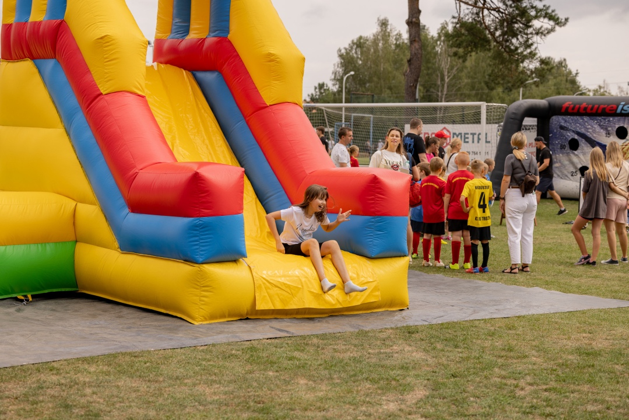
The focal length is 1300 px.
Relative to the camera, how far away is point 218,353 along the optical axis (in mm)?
7859

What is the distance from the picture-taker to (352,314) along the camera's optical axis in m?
10.1

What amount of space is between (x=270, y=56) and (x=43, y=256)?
284cm

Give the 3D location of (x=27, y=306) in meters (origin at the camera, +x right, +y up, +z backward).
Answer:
(-2.28, -0.76, -10.33)

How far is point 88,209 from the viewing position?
11.0 meters

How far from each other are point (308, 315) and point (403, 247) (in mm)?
1165

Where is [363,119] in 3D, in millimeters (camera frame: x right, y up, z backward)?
(1407, 2589, -37471)

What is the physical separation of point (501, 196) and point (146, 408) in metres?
8.54

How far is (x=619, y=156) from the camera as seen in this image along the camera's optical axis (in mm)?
15211

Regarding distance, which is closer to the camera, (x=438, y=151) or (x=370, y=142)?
(x=438, y=151)

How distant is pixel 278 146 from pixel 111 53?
5.97ft

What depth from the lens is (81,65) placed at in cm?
1132

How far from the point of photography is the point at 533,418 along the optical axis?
6044 mm

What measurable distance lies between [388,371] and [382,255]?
310 cm

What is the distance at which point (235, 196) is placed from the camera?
9410 millimetres

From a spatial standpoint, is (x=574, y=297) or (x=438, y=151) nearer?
(x=574, y=297)

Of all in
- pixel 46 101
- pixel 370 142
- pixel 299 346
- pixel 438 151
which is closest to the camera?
pixel 299 346

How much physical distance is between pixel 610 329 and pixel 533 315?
88cm

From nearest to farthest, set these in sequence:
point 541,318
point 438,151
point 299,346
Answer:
point 299,346 → point 541,318 → point 438,151

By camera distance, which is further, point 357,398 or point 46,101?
point 46,101

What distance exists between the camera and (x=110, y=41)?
11074 mm

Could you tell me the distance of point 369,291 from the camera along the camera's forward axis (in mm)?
10080

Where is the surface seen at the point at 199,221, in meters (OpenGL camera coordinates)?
(-0.81, -0.08, -9.15)
